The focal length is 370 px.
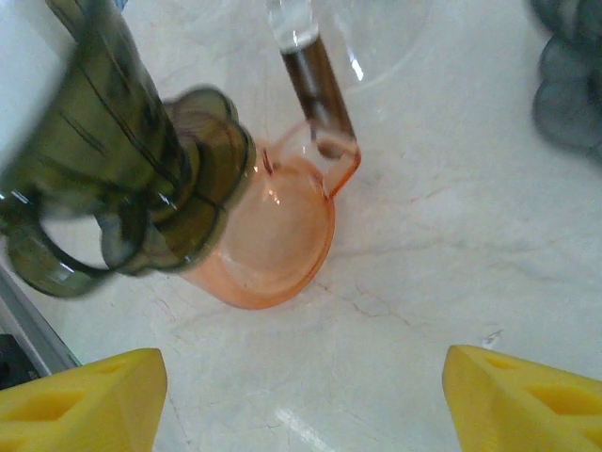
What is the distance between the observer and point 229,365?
0.772 ft

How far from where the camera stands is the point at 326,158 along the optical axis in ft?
0.676

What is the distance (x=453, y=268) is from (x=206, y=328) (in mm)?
164

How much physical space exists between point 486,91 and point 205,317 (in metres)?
0.225

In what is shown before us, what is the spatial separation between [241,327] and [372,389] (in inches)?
3.62

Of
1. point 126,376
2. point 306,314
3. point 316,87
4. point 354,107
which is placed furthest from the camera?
point 354,107

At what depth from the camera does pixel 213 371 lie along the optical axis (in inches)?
9.47

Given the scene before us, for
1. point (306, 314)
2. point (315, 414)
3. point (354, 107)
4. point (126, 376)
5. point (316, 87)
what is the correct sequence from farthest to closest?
point (354, 107), point (306, 314), point (315, 414), point (316, 87), point (126, 376)

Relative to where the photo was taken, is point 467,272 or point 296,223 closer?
point 467,272

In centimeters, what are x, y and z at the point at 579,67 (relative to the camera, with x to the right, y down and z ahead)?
(13.6, -7.7, 17.6)

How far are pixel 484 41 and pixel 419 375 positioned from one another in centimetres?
19.1

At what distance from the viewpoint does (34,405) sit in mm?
69

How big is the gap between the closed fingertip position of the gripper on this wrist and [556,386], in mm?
53

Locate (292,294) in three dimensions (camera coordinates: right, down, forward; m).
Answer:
(-0.003, 0.041, 0.224)

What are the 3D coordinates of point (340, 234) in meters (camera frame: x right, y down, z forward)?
(0.026, 0.004, 0.224)

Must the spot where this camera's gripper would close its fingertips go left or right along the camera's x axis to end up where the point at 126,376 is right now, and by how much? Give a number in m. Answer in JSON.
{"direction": "left", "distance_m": 0.036}

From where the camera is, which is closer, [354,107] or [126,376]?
[126,376]

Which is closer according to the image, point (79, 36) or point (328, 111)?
point (79, 36)

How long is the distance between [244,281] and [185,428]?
10.2 cm

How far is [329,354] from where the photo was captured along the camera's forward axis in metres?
0.206

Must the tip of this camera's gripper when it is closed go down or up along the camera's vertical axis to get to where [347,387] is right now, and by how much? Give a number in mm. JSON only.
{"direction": "down", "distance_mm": 50}

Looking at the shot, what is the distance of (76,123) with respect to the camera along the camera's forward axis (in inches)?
3.82

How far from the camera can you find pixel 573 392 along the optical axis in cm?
6.9

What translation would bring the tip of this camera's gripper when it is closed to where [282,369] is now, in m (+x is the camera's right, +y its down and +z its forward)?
(-0.010, 0.049, 0.124)

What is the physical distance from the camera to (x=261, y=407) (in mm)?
217

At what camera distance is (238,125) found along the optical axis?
16.3cm

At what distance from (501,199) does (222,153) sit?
13.9cm
